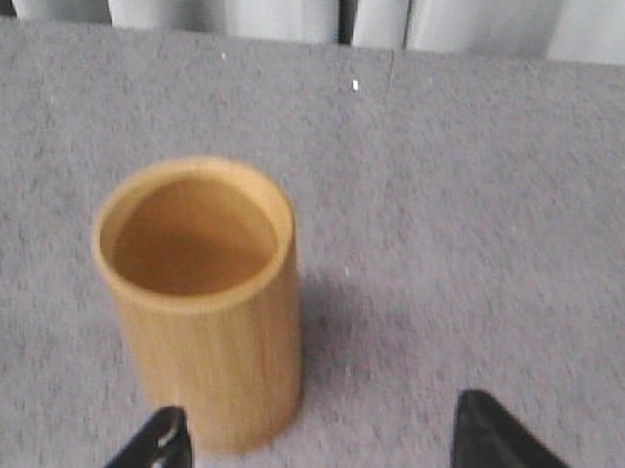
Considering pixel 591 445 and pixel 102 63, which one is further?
pixel 102 63

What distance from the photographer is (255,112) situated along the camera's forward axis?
21.53 inches

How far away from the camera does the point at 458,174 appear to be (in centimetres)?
50.5

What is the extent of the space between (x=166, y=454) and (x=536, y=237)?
15.97 inches

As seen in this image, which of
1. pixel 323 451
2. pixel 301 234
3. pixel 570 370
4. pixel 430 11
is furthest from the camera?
pixel 430 11

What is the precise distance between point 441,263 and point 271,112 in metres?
0.177

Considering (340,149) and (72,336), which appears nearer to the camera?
(72,336)

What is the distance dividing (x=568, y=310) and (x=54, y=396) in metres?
0.284

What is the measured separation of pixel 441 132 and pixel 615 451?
24.8 centimetres

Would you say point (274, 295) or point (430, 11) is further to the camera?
point (430, 11)

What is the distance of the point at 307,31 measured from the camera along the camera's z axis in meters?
0.605

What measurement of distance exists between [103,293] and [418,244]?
189 millimetres

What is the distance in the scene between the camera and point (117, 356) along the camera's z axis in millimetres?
407

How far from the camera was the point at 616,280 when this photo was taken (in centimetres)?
44.5

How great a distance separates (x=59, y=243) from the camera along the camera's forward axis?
18.24 inches

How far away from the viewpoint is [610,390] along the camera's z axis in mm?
395

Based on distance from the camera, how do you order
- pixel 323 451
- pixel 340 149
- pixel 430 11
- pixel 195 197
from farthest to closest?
pixel 430 11, pixel 340 149, pixel 323 451, pixel 195 197

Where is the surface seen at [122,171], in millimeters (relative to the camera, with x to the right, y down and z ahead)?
(-127, -42, 506)

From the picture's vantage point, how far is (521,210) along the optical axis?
19.00 inches

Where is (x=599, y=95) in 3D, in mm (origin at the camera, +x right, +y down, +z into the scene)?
(211, -101, 560)

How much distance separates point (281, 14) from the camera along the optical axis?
602 mm

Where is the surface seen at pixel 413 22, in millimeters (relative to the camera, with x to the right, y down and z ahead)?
(79, -165, 592)

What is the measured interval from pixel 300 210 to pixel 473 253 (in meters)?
0.112
